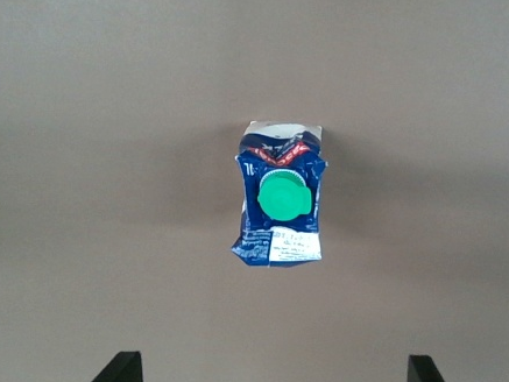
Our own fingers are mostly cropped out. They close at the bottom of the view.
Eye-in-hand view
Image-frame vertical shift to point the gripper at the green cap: up
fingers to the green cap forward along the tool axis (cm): 13.5
